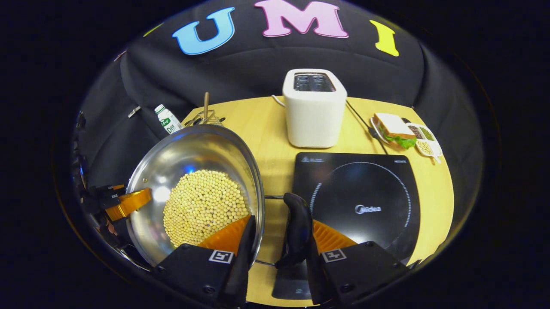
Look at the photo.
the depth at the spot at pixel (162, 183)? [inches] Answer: 7.8
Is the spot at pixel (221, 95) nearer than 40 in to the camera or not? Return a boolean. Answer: true
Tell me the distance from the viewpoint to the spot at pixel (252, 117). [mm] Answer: 486
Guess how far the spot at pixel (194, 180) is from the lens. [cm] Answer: 21.1
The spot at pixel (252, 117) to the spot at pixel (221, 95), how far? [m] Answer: 0.357
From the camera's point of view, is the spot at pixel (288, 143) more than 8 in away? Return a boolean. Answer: true
